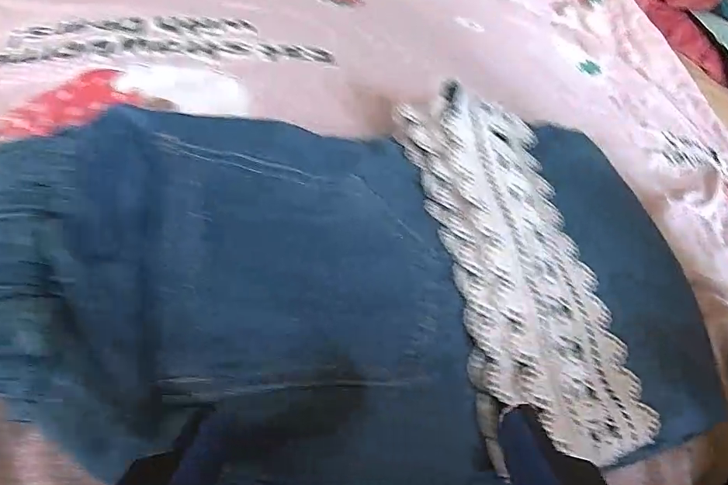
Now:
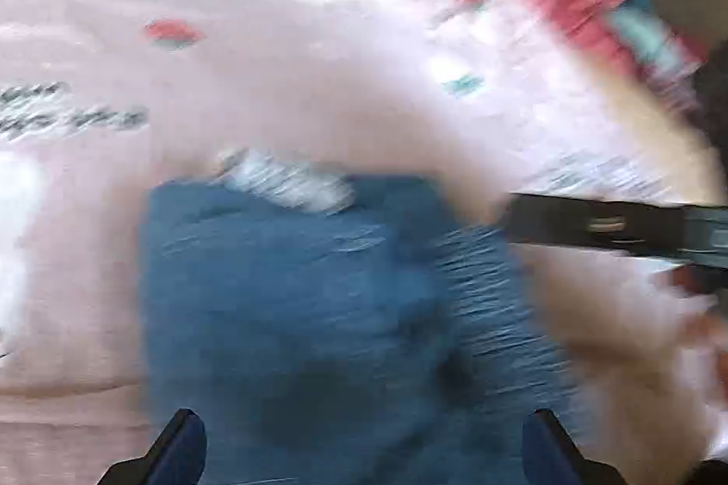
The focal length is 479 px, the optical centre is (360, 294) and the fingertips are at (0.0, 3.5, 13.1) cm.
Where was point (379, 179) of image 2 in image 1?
[549, 130]
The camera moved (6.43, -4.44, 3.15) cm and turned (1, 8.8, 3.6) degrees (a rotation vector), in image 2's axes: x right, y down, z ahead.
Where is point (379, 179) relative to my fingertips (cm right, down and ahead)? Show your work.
In image 1: (549, 130)
Lens distortion: too large to triangulate
Estimated depth ≈ 27.3 cm
Right of the camera = (x − centre x) × depth / focal length = (379 − 360) × 27.3 / 479 = 1.1 cm
Down from the camera = (y − centre y) × depth / focal length = (179 − 294) × 27.3 / 479 = -6.6 cm
Offset = (right, down, depth) − fingertips = (1.1, -6.6, 27.3) − (0.0, 3.5, 13.1) = (1.1, -10.1, 14.2) cm
If I closed now, would that point be between the fingertips? no
